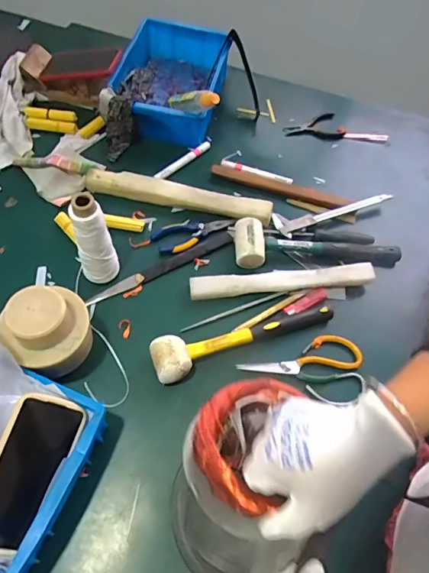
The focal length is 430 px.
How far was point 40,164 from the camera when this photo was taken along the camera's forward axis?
77.9cm

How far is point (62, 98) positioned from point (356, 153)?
25.00 inches

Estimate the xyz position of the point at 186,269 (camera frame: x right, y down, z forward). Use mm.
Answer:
(-46, -29, 710)

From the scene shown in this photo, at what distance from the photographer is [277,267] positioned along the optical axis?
0.73 metres

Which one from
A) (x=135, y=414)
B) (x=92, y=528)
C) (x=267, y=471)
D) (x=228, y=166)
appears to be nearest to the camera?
(x=267, y=471)

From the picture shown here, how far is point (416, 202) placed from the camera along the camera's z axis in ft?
2.81

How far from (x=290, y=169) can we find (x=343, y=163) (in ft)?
0.40

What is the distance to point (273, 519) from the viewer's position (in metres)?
0.35

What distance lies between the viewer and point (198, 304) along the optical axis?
0.69 m

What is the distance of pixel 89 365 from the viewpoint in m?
0.62

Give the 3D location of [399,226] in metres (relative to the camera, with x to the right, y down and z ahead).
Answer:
(0.353, -0.114, 0.814)

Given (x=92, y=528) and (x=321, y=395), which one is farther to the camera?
(x=321, y=395)

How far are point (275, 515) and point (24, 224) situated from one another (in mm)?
613

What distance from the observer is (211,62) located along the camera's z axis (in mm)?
964

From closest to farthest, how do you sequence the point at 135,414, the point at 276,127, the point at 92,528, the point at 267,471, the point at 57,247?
the point at 267,471 → the point at 92,528 → the point at 135,414 → the point at 57,247 → the point at 276,127

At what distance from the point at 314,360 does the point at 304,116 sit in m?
0.57

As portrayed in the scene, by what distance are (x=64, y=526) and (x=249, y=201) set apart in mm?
556

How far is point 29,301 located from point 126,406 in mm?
193

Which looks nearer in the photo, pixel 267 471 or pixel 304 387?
pixel 267 471

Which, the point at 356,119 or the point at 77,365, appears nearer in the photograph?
the point at 77,365

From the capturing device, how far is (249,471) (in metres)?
0.35

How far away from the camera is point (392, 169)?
896mm

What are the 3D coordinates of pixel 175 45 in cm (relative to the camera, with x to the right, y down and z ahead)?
(-8.7, -54.2, 96.1)
